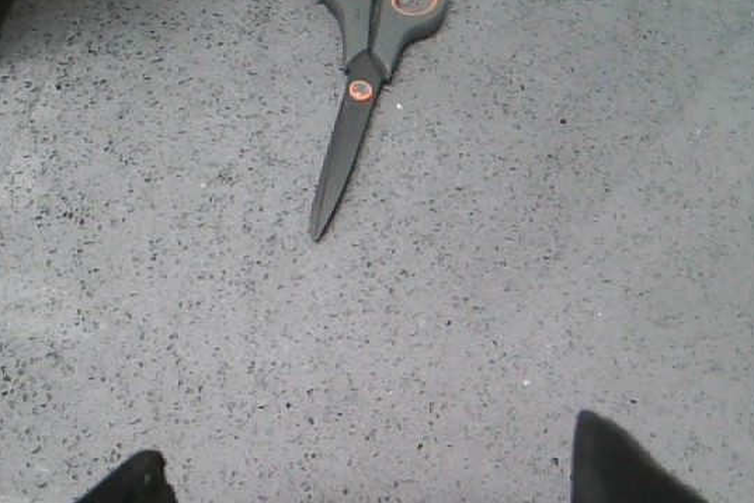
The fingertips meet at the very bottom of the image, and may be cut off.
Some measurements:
Please report the distance between the fingertips and the scissors at <379, 28>. Answer: 28.0 centimetres
